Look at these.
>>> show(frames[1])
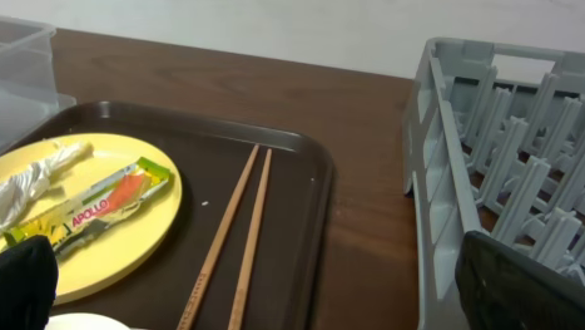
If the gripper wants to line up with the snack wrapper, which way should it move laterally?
left
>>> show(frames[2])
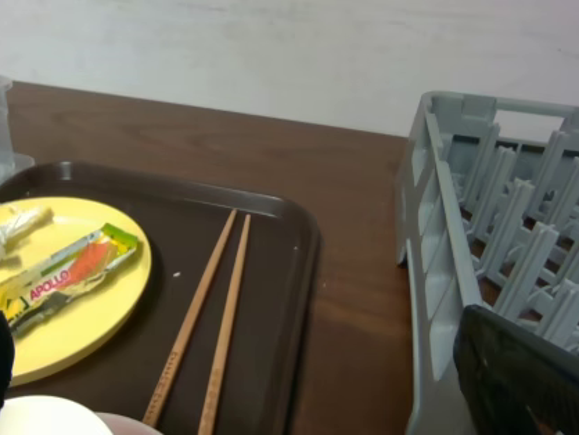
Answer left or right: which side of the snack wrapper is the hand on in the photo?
right
